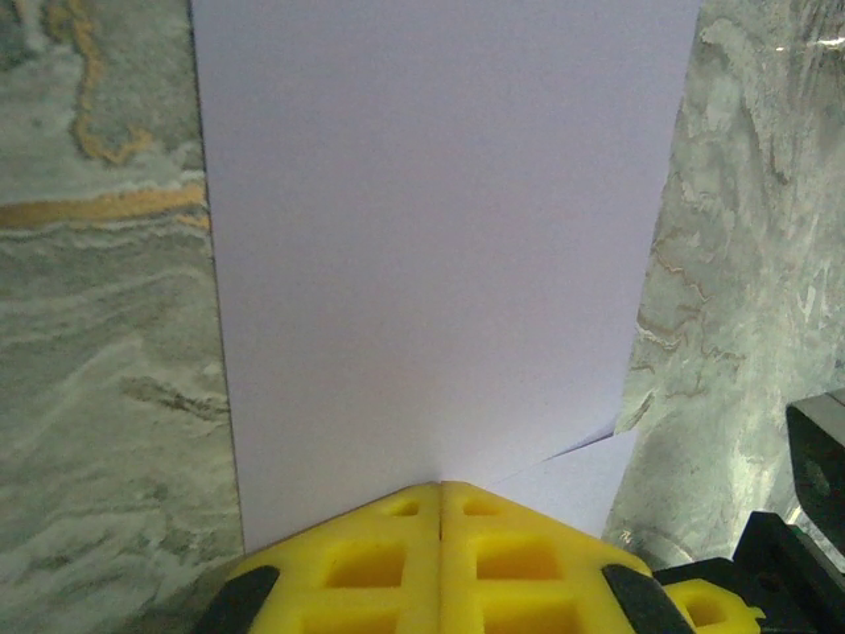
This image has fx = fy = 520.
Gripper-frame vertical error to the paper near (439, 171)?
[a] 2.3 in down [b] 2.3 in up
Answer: b
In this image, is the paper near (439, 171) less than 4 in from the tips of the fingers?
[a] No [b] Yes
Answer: b
